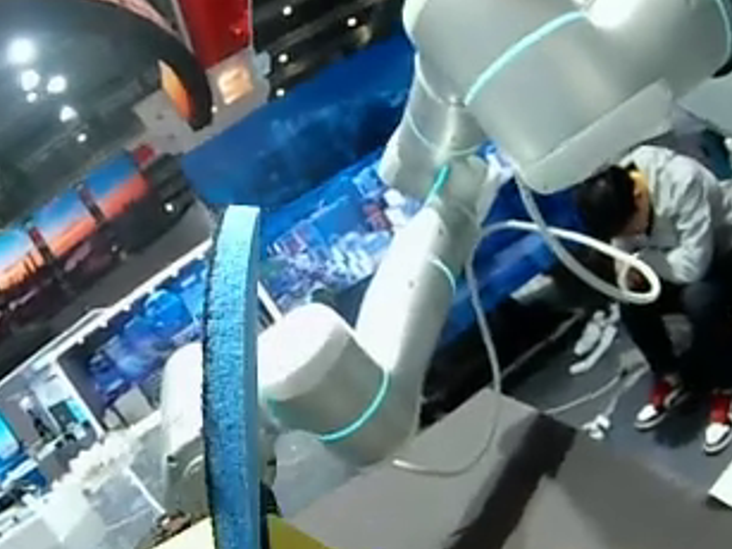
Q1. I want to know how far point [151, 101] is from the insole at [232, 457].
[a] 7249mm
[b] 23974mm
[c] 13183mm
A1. [a]

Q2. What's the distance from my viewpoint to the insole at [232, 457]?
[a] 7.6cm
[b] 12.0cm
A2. [a]

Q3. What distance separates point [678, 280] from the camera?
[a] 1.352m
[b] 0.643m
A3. [a]

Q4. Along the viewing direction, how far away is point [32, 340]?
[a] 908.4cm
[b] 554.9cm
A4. [b]

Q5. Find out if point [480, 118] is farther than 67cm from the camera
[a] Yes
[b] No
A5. [b]

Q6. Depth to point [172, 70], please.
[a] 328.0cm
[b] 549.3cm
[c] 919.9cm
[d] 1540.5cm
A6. [b]

